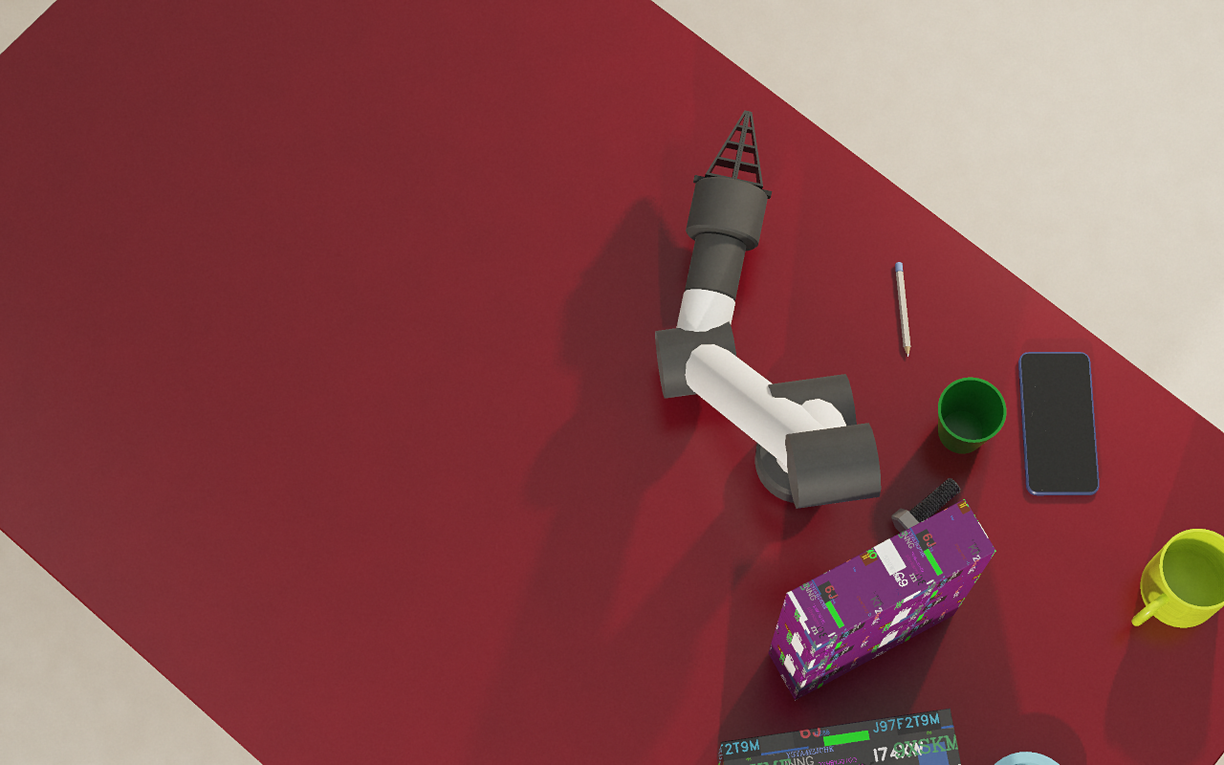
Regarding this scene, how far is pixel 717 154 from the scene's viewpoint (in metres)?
2.359

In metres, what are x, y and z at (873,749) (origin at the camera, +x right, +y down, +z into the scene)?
(0.259, 0.363, 2.157)

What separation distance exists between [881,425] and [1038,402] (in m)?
0.173

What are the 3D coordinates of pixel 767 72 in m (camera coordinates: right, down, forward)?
(0.237, -0.474, 3.329)

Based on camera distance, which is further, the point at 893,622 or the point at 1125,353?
the point at 1125,353

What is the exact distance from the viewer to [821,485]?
2054 mm

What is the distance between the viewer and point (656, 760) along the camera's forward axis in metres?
2.254

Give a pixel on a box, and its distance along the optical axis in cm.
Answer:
(879, 599), 201.7 cm

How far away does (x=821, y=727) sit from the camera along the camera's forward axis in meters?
2.165

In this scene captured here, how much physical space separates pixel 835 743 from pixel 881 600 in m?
0.213

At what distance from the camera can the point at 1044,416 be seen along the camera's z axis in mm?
2359

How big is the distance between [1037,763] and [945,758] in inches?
5.05

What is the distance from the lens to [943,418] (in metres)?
2.354

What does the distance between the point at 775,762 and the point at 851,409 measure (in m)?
0.357

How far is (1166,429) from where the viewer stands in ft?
7.749

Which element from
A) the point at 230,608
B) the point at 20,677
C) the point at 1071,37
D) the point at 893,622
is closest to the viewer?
the point at 893,622

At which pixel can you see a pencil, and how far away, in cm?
(903,307), 240.1 cm

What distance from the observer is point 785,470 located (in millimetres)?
2311

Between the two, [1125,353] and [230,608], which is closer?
[230,608]
